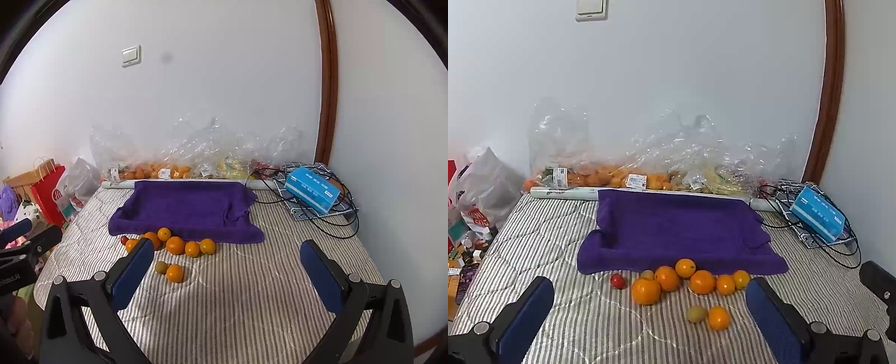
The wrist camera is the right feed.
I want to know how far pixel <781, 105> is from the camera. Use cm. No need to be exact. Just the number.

68

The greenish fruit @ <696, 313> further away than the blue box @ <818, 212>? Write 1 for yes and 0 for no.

0

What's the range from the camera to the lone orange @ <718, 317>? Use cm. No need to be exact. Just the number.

28

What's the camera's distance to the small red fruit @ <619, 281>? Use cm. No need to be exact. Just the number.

33

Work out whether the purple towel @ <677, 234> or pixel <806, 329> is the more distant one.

purple towel @ <677, 234>

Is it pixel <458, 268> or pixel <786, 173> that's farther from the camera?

pixel <786, 173>

